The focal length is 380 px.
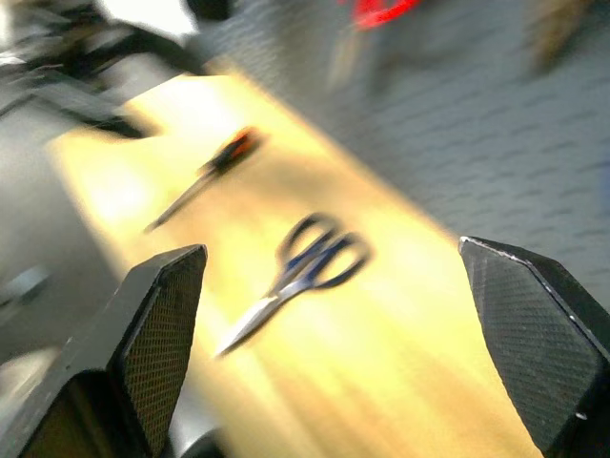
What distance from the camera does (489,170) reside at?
1.110ft

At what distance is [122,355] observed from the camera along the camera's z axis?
0.059m

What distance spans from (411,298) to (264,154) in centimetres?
25.3

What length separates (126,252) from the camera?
414 mm

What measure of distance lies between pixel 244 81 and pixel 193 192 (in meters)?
0.222

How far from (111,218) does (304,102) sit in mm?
291

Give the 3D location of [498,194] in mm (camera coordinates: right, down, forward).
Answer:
(188, -32, 346)

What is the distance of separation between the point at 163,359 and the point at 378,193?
1.215ft

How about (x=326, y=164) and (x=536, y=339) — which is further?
(x=326, y=164)

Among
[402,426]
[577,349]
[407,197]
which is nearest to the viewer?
[577,349]

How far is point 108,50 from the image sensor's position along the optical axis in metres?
0.244

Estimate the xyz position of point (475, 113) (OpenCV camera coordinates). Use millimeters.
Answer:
(149, -97, 312)

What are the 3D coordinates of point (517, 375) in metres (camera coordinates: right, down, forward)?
(0.047, 0.031, 0.079)

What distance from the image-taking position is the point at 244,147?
1.603ft

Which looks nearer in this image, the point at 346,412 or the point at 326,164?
the point at 346,412

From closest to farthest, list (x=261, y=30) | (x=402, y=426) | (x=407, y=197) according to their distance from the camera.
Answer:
(x=402, y=426) < (x=407, y=197) < (x=261, y=30)

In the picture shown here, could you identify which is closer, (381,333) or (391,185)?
(381,333)

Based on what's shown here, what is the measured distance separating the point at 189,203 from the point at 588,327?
1.393 ft

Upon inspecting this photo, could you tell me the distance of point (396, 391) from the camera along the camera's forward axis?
0.305 metres

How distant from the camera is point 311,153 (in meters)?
0.469

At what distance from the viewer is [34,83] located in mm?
230

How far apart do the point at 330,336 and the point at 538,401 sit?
0.897 feet

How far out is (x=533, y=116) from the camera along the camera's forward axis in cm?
27.8
